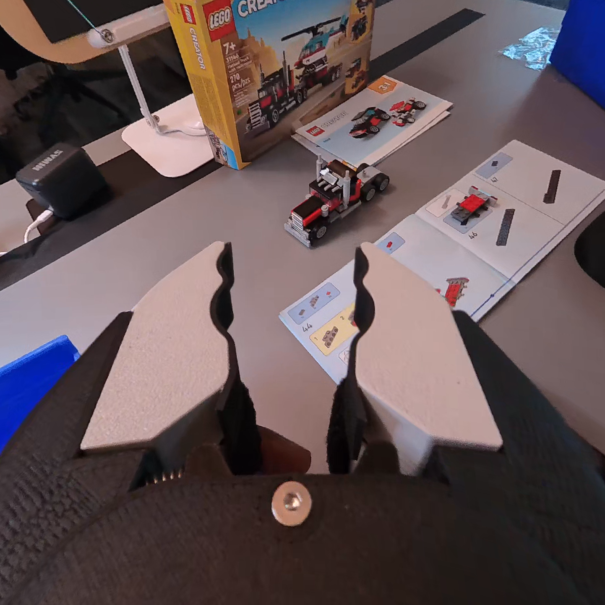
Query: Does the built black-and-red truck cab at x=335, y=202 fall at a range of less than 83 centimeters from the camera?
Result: yes
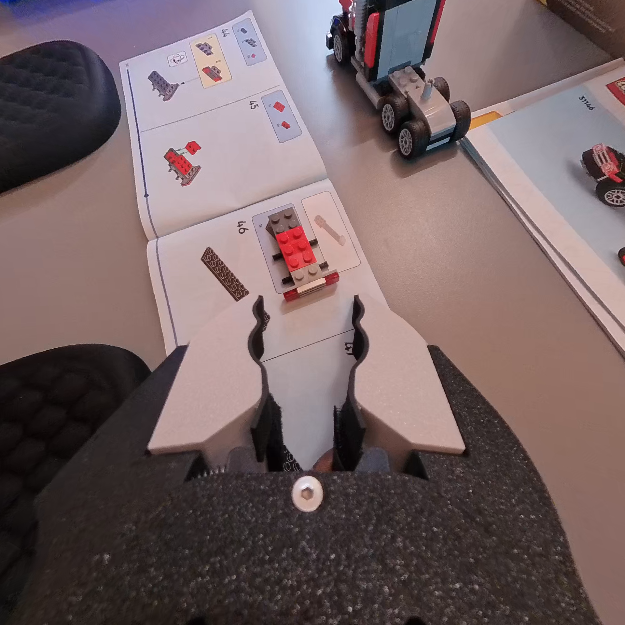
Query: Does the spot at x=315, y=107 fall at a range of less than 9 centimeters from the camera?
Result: no
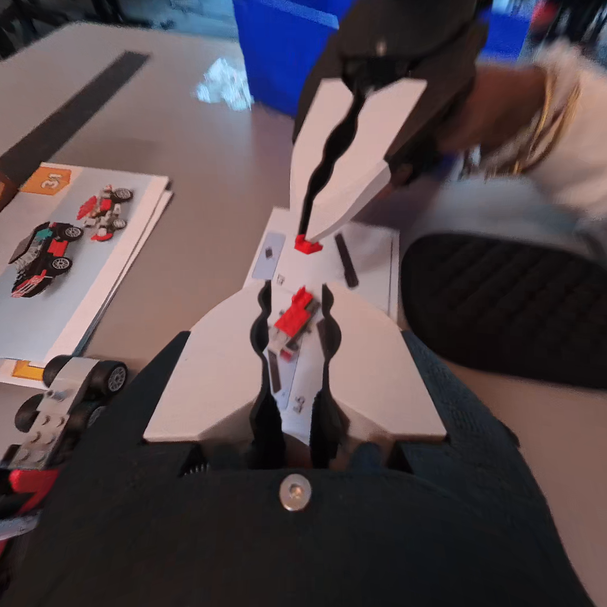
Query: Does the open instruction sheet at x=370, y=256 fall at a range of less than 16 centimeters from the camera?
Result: no
